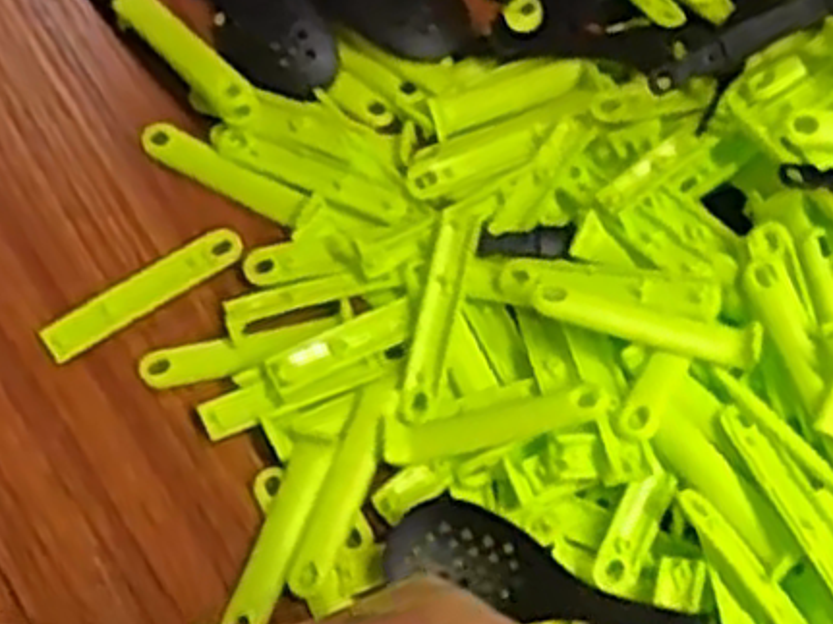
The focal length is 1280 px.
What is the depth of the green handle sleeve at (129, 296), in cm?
45.9
